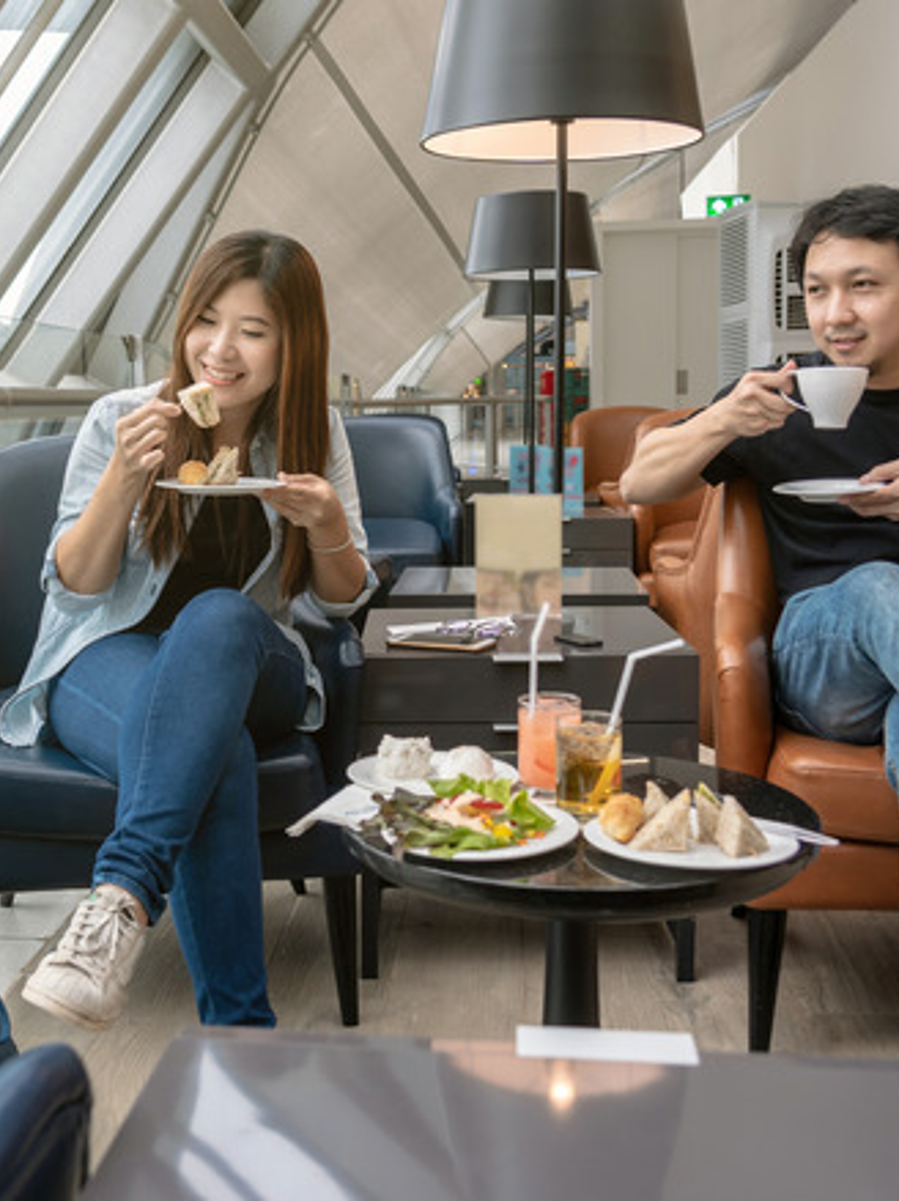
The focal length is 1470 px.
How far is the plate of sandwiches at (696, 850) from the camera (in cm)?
150.8
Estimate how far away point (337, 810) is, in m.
1.664
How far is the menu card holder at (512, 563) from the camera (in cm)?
231.6
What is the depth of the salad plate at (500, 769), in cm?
175.3
